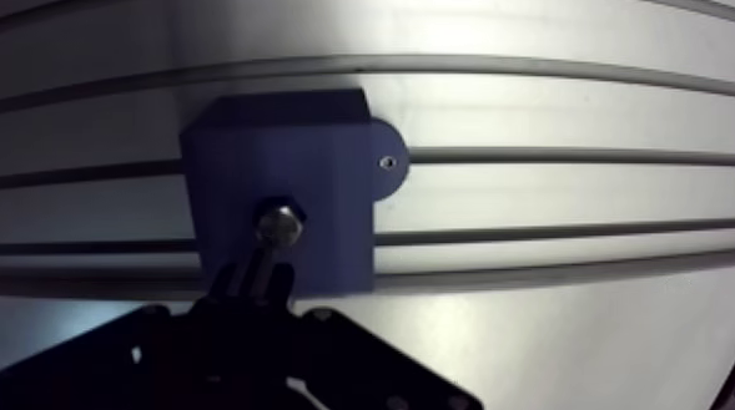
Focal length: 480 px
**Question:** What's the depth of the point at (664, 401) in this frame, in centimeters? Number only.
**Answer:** 34.6

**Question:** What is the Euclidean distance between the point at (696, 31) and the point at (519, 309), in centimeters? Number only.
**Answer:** 21.1

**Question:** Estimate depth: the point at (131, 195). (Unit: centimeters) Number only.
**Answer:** 25.3

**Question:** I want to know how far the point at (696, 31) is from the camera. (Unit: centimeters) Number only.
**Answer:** 22.7

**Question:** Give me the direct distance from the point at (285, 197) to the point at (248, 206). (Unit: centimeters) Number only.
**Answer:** 1.5

